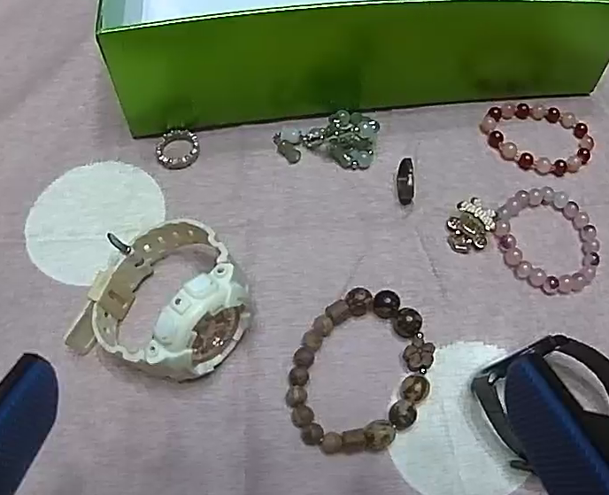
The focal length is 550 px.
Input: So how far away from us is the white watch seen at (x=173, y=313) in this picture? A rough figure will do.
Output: 0.19 meters
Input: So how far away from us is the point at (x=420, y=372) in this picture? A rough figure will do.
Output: 0.22 meters
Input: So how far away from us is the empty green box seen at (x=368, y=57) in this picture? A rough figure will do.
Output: 0.25 meters
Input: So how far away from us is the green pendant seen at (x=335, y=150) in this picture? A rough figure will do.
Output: 0.26 meters
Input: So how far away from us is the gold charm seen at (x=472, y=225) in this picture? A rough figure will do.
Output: 0.25 meters
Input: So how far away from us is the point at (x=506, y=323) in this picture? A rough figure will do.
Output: 0.23 meters
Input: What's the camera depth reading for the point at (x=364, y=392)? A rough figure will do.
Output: 0.22 meters
